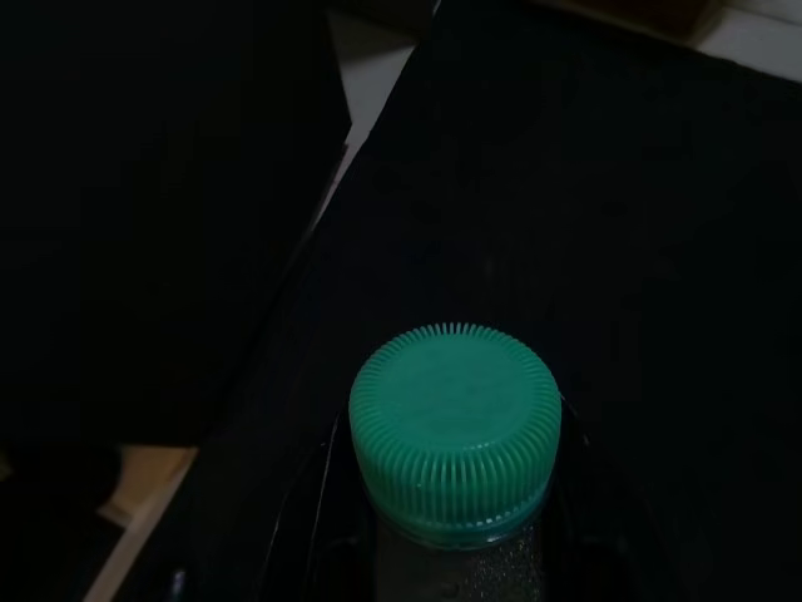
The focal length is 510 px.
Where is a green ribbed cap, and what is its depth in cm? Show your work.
Pixel: (455, 401)
Opposite edges: (352, 435), (558, 435)
Span in the image = 558 − 352 = 206 px
Actual span ≈ 2.9 cm
Distance = focal length × actual span / span in the image = 510 × 2.9 / 206 = 7.2 cm
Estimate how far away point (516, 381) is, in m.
0.075
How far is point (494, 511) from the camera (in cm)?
6.8
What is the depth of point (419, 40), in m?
0.861
